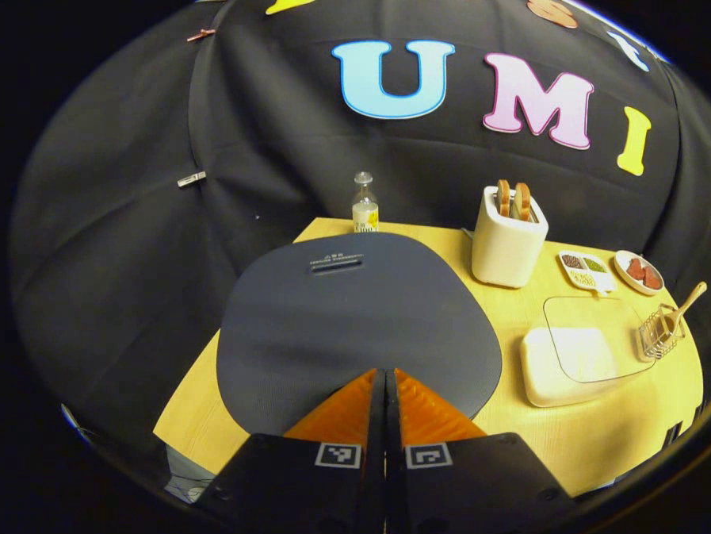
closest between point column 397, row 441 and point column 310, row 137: Point column 397, row 441
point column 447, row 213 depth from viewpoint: 0.697 metres
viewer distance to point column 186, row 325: 0.753 metres
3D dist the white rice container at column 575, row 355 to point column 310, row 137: 0.857 metres
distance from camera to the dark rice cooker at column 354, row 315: 0.204 metres
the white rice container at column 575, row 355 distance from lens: 0.253 metres
